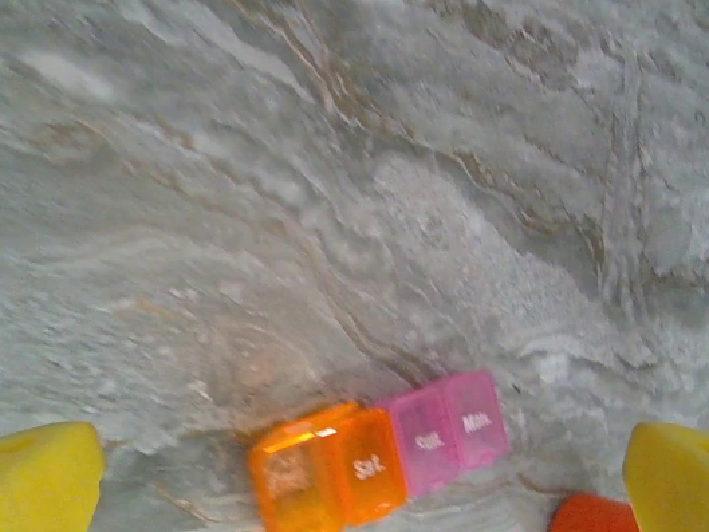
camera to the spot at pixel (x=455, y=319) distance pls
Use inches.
10.5 inches

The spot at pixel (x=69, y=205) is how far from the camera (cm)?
19.2 centimetres

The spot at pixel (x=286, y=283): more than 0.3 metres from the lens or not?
no

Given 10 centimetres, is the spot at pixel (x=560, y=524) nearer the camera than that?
no

